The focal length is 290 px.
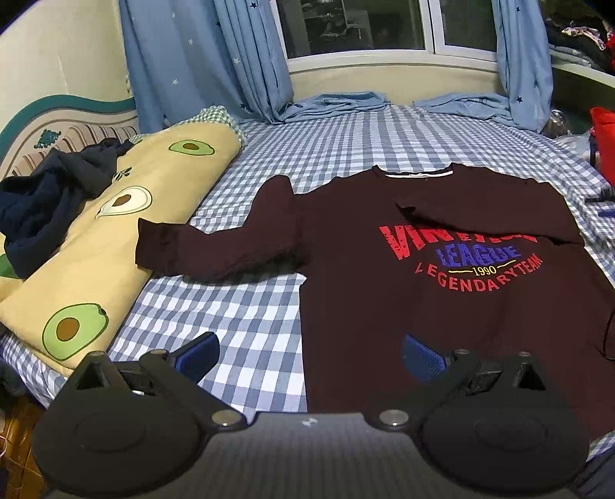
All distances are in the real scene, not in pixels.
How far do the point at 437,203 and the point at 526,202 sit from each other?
0.666ft

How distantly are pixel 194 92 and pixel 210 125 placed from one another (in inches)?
27.41

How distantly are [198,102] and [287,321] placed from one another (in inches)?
57.68

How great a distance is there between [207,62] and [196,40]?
14.6 cm

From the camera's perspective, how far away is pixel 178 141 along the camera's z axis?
70.7cm

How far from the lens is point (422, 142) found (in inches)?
30.71

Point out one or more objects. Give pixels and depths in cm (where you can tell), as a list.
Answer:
- yellow avocado-print pillow (100, 245): 42.1 cm
- blue-and-white checked bedsheet (268, 314): 37.5 cm
- crumpled navy garment (42, 207)

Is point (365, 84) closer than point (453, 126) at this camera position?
No

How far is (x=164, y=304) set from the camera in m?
0.420

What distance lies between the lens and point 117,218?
1.531 ft

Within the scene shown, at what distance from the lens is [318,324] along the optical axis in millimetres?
322

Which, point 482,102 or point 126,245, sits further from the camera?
point 482,102

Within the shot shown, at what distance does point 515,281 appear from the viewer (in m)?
0.318

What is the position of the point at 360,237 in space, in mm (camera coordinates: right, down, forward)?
(84, -47, 460)

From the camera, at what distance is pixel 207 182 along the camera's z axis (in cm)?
70.5

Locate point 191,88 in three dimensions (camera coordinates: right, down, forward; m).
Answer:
(-0.639, -0.964, 1.225)

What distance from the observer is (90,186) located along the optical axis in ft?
1.854

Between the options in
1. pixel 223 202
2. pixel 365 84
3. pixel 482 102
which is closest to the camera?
pixel 223 202
